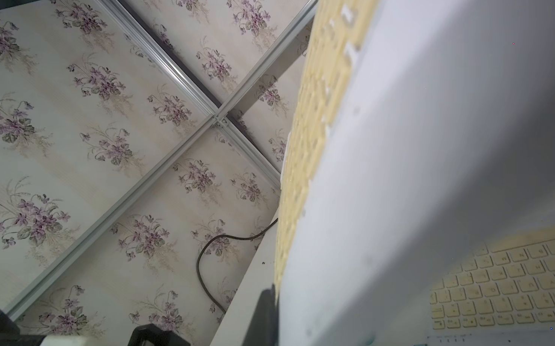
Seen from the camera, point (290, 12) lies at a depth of 0.67 meters.
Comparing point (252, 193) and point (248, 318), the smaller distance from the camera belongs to point (248, 318).
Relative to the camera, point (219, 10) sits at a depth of 0.75 meters.
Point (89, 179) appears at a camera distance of 0.66 meters.
